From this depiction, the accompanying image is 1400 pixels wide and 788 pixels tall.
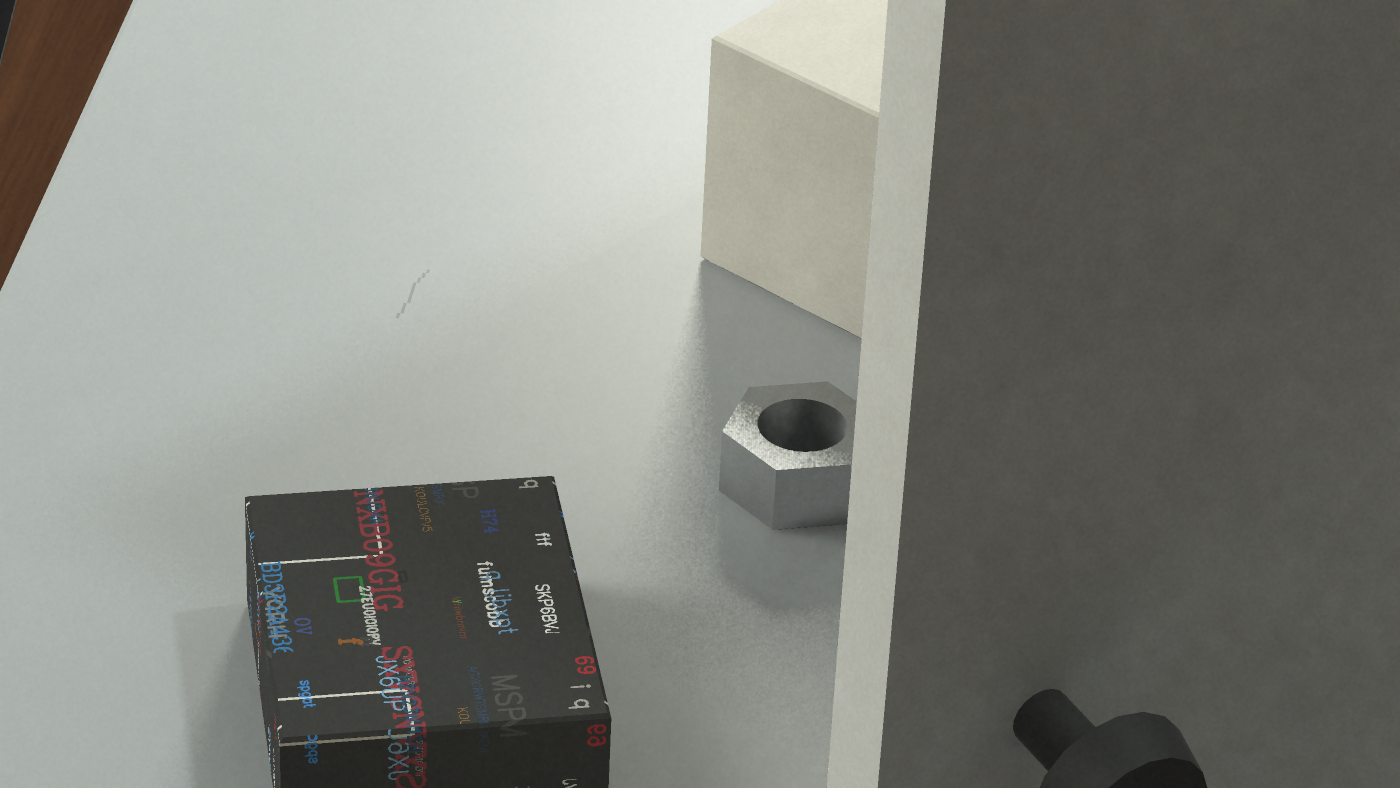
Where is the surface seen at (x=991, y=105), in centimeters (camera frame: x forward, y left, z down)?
(60.5, -4.0, -4.0)

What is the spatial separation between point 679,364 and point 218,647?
0.490 ft

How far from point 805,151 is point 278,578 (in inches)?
7.42

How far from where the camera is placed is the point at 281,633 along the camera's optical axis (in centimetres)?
90.8

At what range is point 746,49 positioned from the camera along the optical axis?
3.411ft

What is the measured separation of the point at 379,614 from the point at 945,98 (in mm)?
341

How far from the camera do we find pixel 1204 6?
61.5 centimetres

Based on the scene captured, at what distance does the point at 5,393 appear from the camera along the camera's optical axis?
1.02 metres

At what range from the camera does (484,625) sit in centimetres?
91.3

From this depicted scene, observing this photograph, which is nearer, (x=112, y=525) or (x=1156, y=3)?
(x=1156, y=3)

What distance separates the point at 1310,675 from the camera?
70.9 centimetres

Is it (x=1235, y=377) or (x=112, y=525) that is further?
(x=112, y=525)

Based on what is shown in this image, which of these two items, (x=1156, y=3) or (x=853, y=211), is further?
(x=853, y=211)

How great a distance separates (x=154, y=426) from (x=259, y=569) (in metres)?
0.10

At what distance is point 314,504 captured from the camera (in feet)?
3.10

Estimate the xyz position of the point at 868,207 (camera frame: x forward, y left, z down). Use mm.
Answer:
(1034, -39, -44)

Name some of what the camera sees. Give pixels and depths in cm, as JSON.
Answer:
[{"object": "nut", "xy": [790, 454], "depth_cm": 98.8}]

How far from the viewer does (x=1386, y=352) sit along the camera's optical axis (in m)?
0.68
